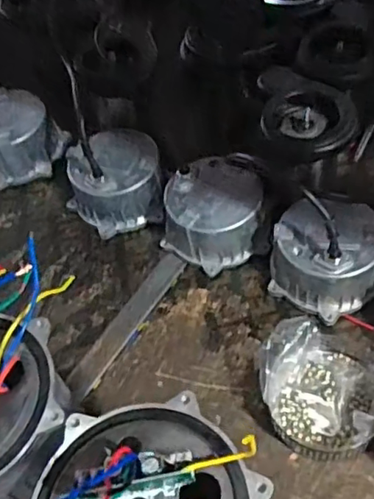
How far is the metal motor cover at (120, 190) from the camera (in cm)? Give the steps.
Endpoints: (111, 129), (111, 237)
Real size ≈ 16.0 cm
Size in the image = 237 - 129 = 108 px
Focal length ≈ 550 px
Depth = focal length · real size / size in the image = 550 · 16.0 / 108 = 81.5 cm
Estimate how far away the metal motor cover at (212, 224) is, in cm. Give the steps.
Endpoints: (211, 157), (211, 277)
Real size ≈ 16.7 cm
Size in the image = 277 - 157 = 120 px
Depth = focal length · real size / size in the image = 550 · 16.7 / 120 = 76.5 cm
